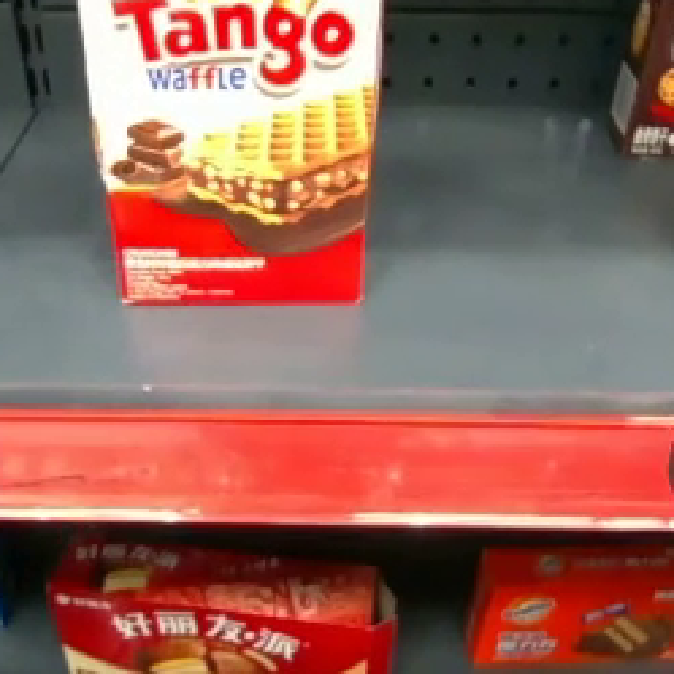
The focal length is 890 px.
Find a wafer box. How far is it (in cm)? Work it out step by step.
Pixel: (236, 139)
Edges: (96, 143), (374, 143)
Apparent span = 374 - 96 = 278 px
True span: about 9.1 cm
Distance from the camera = focal length * true span / apparent span = 890 * 9.1 / 278 = 29.1 cm
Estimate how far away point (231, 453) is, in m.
0.282
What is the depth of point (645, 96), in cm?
40.4
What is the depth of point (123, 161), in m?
0.290
